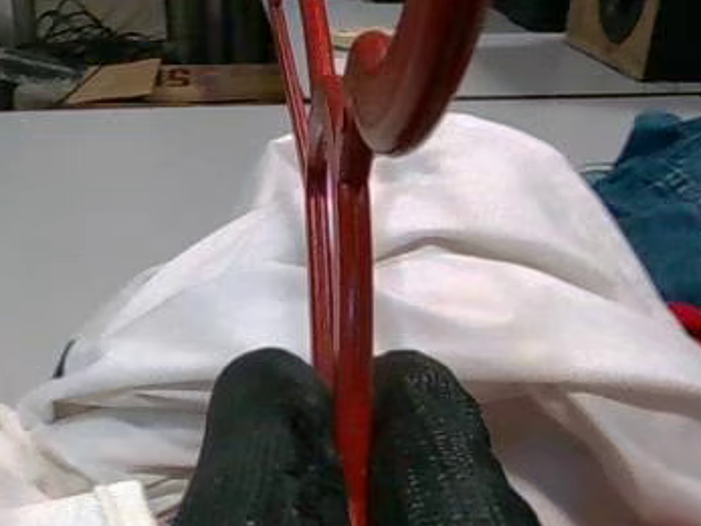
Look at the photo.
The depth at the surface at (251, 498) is 6 centimetres.
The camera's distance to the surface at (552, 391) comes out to 18 centimetres.
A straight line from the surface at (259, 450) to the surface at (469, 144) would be 21 centimetres long.
